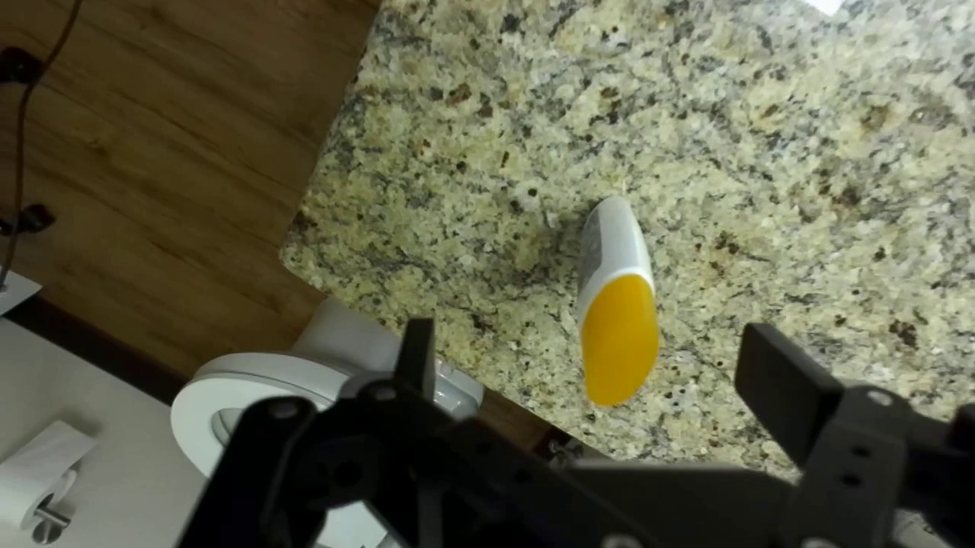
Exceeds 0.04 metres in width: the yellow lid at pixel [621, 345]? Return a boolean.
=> False
